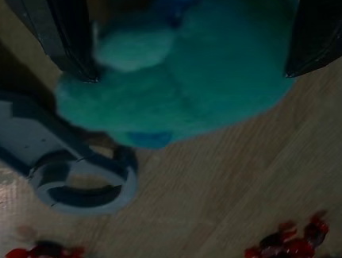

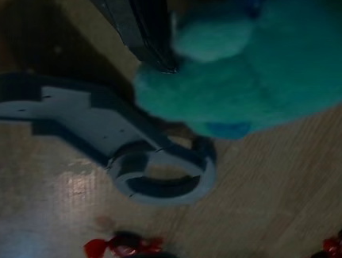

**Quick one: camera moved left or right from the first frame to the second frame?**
left

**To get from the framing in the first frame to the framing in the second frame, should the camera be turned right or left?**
left

